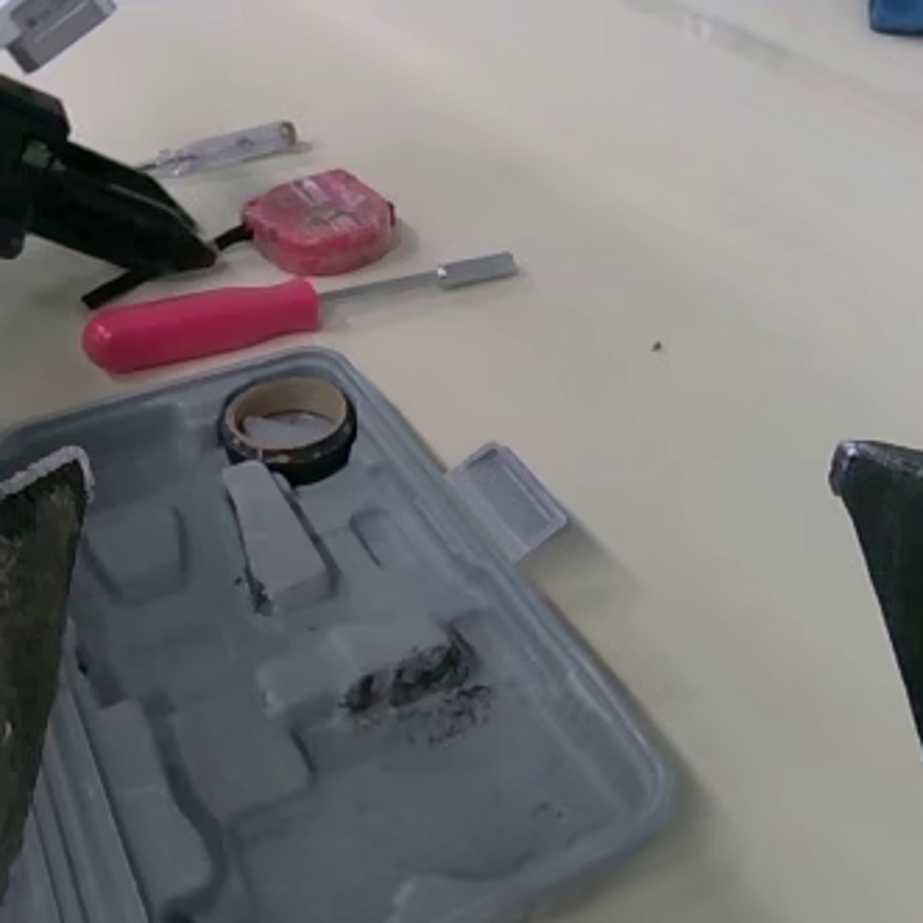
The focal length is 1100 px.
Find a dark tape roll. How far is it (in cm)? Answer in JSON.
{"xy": [274, 400], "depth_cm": 36.2}
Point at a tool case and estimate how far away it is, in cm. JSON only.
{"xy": [280, 826], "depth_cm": 23.6}
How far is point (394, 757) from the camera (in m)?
0.25
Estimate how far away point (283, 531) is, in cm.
30.7
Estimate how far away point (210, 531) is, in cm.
31.5
